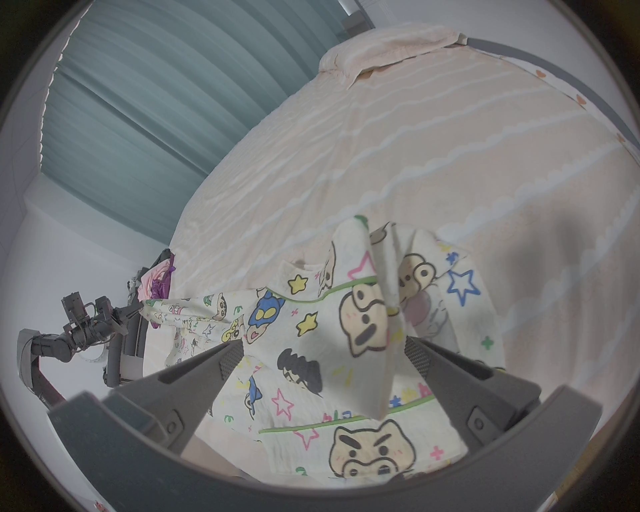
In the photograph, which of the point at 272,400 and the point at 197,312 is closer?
the point at 272,400

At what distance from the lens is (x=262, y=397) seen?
0.13 meters

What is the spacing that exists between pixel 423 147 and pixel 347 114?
20.3 centimetres

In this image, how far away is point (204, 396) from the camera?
0.05 m

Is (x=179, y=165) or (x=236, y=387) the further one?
(x=179, y=165)

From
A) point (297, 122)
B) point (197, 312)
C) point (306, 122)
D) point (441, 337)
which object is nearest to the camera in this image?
point (441, 337)

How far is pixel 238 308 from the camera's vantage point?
0.23 meters

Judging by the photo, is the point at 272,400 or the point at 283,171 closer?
the point at 272,400

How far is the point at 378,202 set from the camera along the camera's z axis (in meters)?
0.17

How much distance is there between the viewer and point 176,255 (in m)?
0.69

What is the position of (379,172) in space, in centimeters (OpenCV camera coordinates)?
(7.1, -9.9, 18.4)

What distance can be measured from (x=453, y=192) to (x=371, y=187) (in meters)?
0.09

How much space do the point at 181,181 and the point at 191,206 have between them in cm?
76.9

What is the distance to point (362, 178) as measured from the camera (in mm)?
196

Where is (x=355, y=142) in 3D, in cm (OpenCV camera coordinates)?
(5.4, -17.4, 23.0)

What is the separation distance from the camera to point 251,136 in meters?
0.78

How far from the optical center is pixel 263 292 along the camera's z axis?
201 mm

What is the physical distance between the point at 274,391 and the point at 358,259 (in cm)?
13.5

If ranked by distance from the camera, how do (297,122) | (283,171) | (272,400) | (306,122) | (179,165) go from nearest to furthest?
(272,400) → (283,171) → (306,122) → (297,122) → (179,165)

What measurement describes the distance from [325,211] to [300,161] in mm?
159

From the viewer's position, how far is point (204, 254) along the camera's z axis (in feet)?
1.40

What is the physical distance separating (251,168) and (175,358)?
562mm

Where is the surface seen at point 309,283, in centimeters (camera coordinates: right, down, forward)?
(-1.1, 2.7, 17.4)
